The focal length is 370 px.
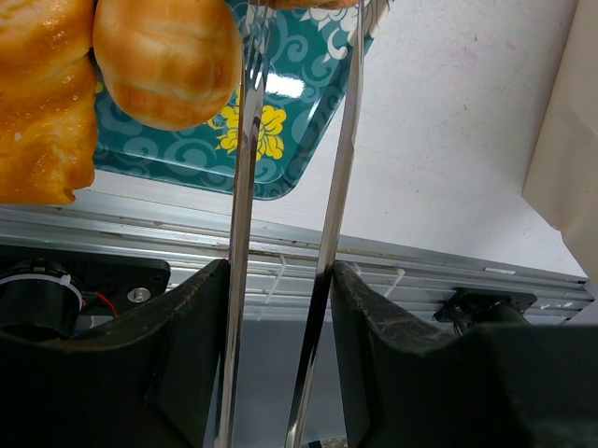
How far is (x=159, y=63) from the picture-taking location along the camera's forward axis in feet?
0.572

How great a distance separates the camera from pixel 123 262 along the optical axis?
31.3cm

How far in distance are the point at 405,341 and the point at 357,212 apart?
11.72 inches

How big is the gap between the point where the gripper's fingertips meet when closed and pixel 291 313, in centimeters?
30.7

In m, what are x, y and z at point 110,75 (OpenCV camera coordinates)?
(-0.089, -0.075, 0.178)

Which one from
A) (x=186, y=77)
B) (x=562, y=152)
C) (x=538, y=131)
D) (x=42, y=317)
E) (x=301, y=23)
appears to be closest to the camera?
(x=186, y=77)

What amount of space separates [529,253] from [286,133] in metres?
0.438

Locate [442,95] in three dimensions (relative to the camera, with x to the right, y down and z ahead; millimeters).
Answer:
(124, -109, 300)

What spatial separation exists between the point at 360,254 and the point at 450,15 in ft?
0.807

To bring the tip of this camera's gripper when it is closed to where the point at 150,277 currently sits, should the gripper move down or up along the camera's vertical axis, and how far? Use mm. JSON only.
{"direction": "down", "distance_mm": 28}

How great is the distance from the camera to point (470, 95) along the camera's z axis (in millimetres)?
308

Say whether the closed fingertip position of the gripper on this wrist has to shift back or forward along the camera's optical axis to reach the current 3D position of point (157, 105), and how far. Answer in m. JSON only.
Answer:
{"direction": "forward", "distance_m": 0.043}

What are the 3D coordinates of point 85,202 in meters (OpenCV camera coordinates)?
(-0.159, -0.020, 0.280)

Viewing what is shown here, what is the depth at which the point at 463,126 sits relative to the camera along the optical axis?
12.92 inches

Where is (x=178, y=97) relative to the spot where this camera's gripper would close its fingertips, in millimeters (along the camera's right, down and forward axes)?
(-54, -85, 41)

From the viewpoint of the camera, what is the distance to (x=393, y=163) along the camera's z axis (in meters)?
0.333

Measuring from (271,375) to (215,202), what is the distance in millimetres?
335

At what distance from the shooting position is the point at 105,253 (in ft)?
0.976

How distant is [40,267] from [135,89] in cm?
18.1

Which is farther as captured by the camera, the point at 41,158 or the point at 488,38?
the point at 488,38

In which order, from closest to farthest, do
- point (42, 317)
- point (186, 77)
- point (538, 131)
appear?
point (186, 77) < point (42, 317) < point (538, 131)

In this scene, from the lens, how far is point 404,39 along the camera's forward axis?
25.9cm

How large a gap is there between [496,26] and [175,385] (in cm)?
32.2

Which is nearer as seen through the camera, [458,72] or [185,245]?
[458,72]

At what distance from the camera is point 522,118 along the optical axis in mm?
343

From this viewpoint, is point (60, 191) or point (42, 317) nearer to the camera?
point (60, 191)

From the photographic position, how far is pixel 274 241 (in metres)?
0.361
